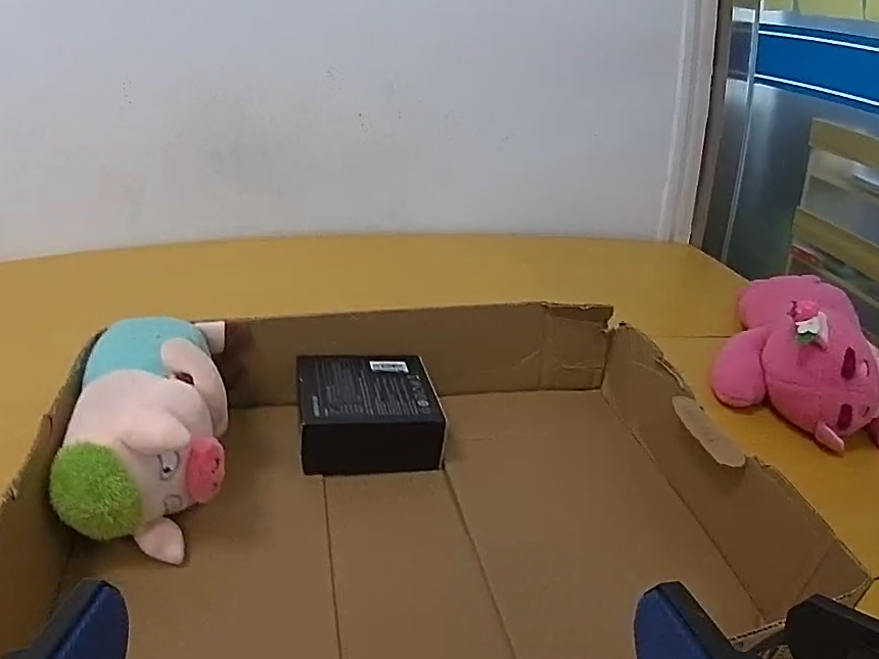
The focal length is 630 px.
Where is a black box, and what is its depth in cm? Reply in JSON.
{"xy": [370, 415], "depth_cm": 42.7}
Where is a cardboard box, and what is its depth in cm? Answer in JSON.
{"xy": [387, 632], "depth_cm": 32.5}
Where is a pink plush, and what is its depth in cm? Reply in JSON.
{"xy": [801, 356], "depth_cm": 48.0}
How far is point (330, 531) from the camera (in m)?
0.392
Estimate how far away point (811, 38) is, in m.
0.709
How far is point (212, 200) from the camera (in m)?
0.909
